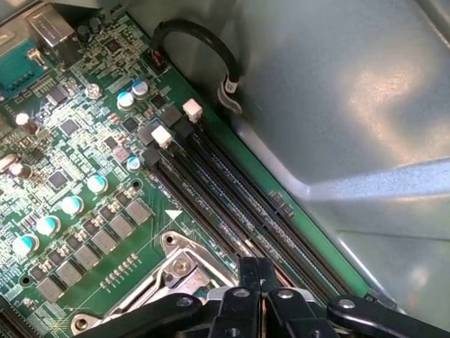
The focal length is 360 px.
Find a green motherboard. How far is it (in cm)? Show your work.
Pixel: (86, 137)
Edge pixels: (33, 328), (241, 143)
Size in pixels = sqrt((241 - 33)^2 + (328 - 143)^2) = 278 px
Physical size: about 13.4 cm
Depth = focal length * physical size / size in pixels = 360 * 13.4 / 278 = 17.4 cm
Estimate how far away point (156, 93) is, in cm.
18.6
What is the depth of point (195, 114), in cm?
17.1
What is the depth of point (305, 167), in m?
0.17
